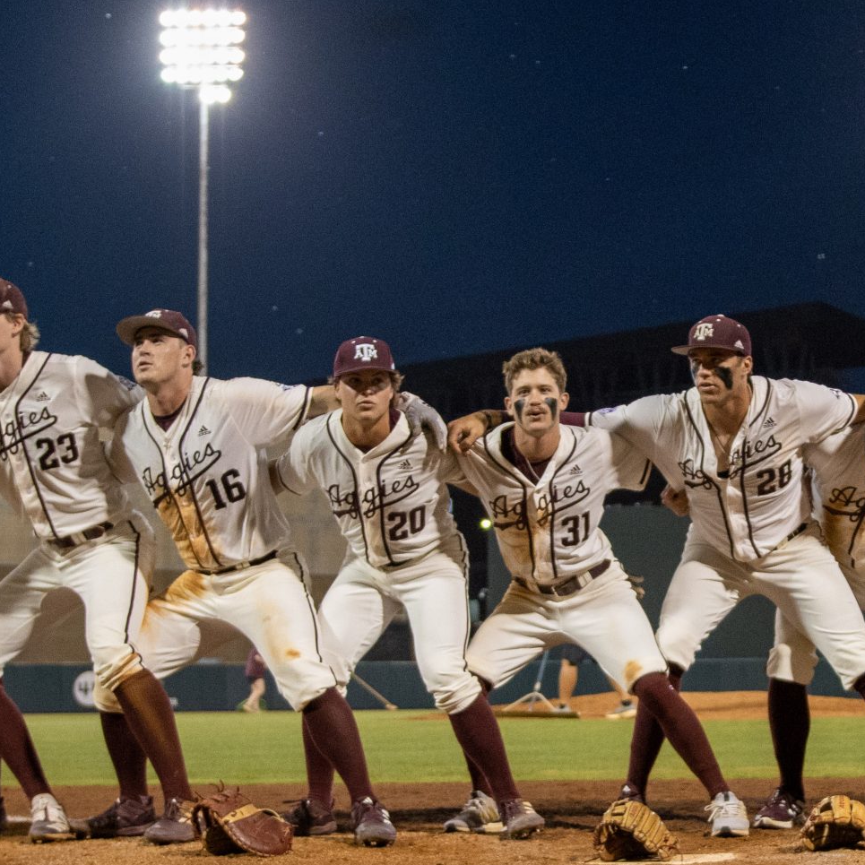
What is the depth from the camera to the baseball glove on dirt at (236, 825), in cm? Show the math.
Edges: (193, 823), (289, 823)
True size across the view ≈ 36.3 cm
Size in the image = 289 - 193 = 96 px
Focal length ≈ 1770 px
Distance from the camera = focal length × true size / size in the image = 1770 × 36.3 / 96 = 669.3 cm
